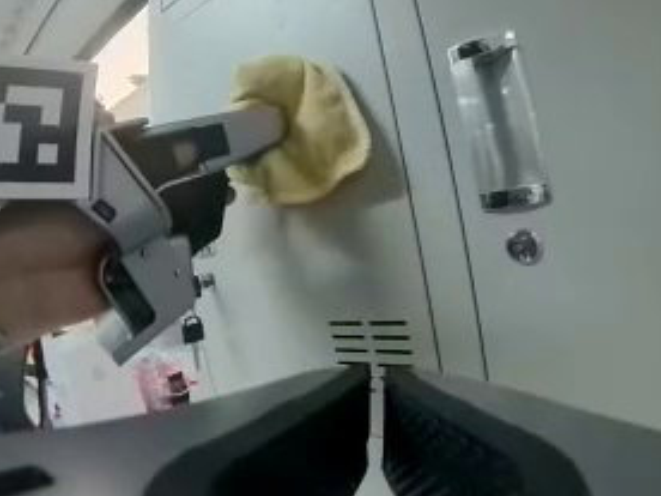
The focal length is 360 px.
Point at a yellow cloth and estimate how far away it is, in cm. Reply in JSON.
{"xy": [326, 142], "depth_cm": 24.2}
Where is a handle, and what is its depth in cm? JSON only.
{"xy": [492, 92], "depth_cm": 21.1}
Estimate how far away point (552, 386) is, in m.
0.203
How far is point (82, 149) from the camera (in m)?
0.132
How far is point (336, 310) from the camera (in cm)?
27.0
